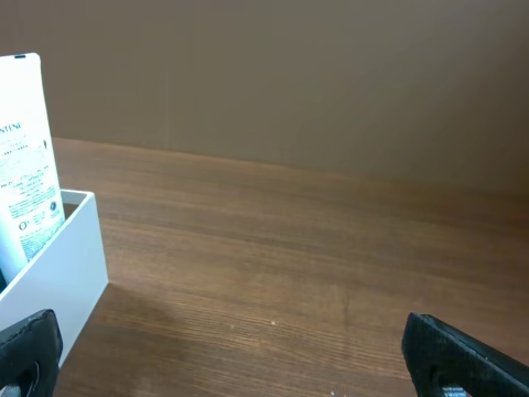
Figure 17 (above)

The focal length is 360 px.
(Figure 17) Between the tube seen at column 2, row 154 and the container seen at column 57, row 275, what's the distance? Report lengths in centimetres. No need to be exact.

~9 centimeters

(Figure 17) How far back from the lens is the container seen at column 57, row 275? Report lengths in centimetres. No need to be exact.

~25 centimeters

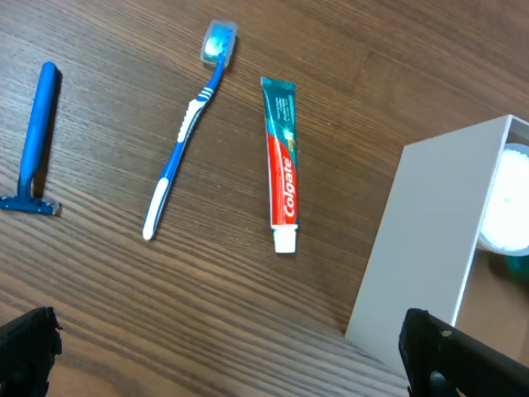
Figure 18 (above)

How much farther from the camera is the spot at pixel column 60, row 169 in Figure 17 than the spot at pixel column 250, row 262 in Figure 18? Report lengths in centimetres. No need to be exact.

24 centimeters

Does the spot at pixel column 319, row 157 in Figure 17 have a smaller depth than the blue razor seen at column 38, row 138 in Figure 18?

no

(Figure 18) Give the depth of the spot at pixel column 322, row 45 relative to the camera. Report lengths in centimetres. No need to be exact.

~33 centimeters

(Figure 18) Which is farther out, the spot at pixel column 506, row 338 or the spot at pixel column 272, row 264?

the spot at pixel column 506, row 338

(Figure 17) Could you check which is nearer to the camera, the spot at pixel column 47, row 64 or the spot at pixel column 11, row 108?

the spot at pixel column 11, row 108

